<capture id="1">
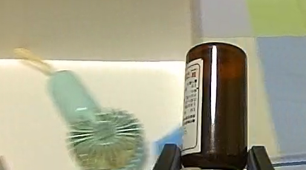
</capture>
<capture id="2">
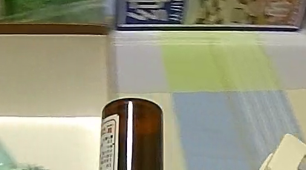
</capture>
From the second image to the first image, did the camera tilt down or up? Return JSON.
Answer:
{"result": "down"}
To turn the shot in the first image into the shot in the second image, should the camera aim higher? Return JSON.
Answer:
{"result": "yes"}
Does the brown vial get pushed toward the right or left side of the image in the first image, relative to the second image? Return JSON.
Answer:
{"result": "right"}
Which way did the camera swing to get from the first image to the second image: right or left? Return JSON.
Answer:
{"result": "right"}
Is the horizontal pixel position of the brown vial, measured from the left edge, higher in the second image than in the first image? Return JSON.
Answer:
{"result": "no"}
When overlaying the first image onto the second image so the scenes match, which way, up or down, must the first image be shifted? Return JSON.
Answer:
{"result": "down"}
